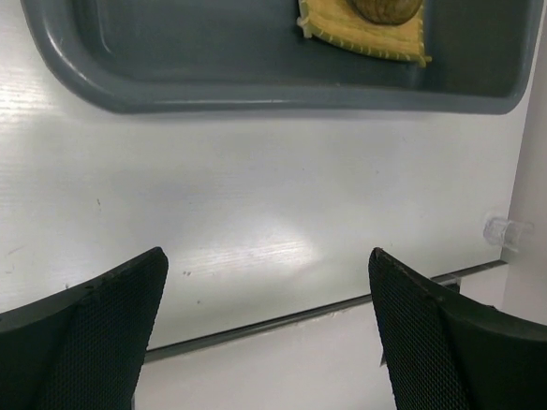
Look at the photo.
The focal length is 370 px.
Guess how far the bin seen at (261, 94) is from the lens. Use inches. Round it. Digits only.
10
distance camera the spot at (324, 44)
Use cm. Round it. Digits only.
44
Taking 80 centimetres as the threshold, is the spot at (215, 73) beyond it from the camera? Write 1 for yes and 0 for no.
0
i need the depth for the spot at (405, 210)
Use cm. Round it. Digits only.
59
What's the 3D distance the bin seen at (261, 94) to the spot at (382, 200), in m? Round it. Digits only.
0.35
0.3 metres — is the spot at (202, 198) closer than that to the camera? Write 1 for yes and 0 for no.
0
